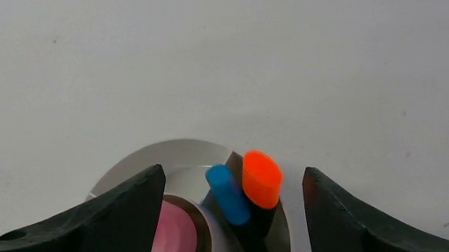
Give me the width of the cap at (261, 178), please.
2.2 centimeters
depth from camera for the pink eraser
16.1 centimeters
